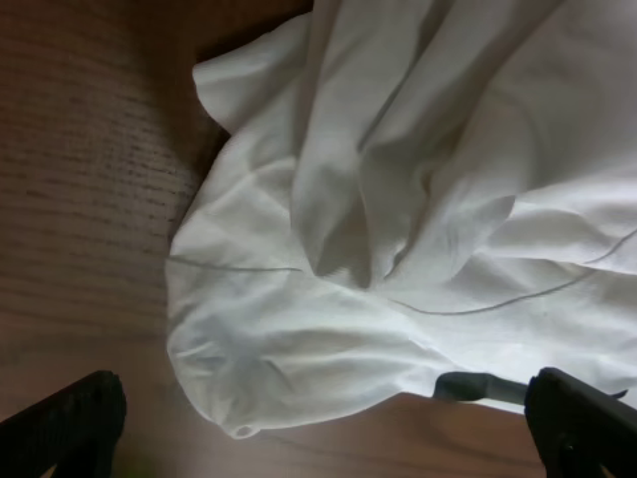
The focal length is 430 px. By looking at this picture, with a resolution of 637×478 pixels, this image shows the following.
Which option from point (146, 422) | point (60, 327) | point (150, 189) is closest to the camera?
point (150, 189)

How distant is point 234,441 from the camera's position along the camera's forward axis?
0.700ft

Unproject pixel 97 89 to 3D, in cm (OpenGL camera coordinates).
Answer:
(-6.4, 4.3, -12.6)

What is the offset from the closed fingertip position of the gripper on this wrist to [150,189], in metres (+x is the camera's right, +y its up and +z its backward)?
(-0.056, 0.050, -0.048)

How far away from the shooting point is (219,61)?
0.321ft

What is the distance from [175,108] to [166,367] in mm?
110

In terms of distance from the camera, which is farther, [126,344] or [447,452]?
[447,452]

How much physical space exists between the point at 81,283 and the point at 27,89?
69 millimetres

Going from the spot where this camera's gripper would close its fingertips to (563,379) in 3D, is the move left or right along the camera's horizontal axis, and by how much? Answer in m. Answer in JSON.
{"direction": "right", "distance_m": 0.048}

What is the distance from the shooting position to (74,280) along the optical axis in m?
0.16

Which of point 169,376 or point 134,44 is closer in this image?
point 134,44

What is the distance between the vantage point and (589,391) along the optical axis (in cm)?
7.9

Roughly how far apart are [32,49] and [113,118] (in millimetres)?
26

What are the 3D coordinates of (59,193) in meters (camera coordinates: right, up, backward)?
(-0.084, 0.015, -0.141)

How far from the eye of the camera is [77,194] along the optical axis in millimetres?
142

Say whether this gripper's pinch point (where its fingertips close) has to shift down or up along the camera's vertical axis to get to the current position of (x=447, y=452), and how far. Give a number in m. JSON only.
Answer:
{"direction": "down", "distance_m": 0.084}

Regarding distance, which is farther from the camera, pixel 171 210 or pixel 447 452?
pixel 447 452

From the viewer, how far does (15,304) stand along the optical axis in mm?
161

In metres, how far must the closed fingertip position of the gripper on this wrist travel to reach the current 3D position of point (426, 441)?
0.16

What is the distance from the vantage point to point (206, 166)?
141 mm

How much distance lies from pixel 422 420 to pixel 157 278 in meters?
0.15

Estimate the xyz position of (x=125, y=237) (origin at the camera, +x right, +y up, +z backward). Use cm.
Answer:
(-6.7, 0.1, -15.1)

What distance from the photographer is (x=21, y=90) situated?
0.407ft

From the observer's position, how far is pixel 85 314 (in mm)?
166

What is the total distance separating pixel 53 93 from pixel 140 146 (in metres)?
0.03

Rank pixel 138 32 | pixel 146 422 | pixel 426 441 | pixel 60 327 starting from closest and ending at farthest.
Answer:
pixel 138 32, pixel 60 327, pixel 146 422, pixel 426 441

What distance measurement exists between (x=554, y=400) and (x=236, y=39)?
11.9 cm
